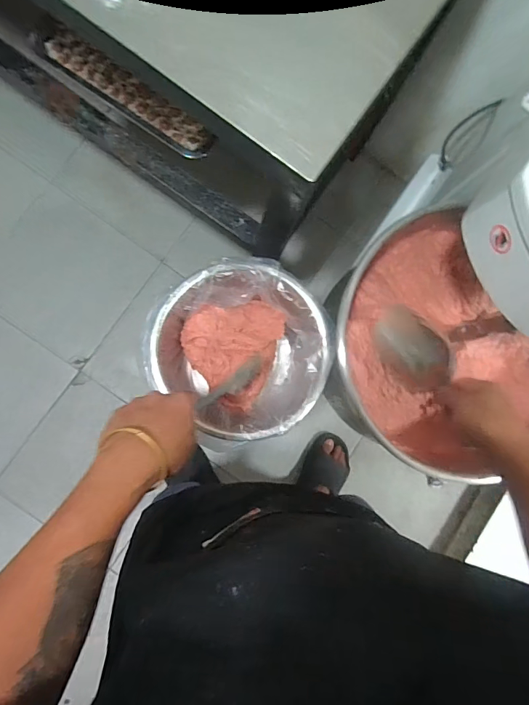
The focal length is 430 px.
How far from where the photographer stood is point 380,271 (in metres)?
0.833

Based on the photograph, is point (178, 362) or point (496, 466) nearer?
point (496, 466)

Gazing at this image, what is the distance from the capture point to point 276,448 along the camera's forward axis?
1262mm

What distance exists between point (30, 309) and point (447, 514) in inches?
54.50

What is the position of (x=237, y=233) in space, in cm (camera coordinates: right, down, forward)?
(-5.4, -24.1, 87.8)

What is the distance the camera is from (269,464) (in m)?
1.257

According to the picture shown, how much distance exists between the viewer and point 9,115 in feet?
4.152

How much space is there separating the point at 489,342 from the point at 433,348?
0.941 feet

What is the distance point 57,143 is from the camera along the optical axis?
1.280 m

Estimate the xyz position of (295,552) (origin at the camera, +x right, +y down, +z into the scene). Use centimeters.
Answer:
(1.9, 12.3, 26.5)

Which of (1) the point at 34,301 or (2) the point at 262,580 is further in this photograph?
(1) the point at 34,301

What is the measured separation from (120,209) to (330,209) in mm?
661

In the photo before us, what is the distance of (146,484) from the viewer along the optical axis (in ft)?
1.309

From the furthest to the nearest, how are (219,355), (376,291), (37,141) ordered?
(37,141)
(376,291)
(219,355)

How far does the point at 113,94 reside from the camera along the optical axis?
82.4cm

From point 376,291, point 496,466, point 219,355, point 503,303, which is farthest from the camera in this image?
point 376,291

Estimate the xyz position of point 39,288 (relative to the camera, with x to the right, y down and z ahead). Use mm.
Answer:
(-685, -196, 1316)

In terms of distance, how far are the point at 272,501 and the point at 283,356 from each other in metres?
0.370

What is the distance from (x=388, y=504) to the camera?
50.63 inches

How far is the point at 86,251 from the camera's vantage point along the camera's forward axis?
134.2 centimetres

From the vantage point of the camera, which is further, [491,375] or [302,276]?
[302,276]

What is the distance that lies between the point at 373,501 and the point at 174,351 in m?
0.849

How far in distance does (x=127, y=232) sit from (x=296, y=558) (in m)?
1.283
